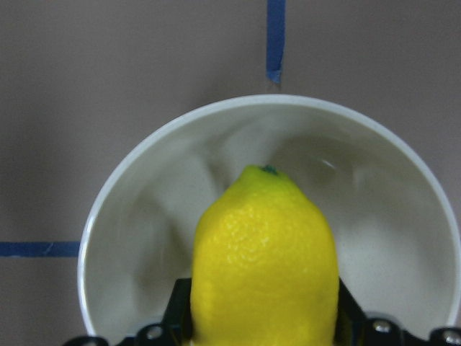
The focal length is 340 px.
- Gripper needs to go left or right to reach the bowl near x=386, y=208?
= right
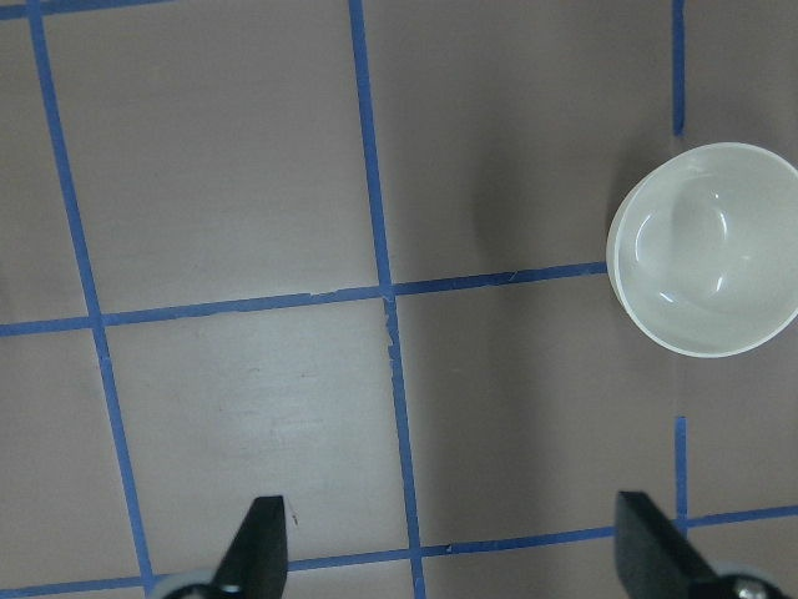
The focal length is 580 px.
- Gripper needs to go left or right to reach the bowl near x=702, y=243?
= right
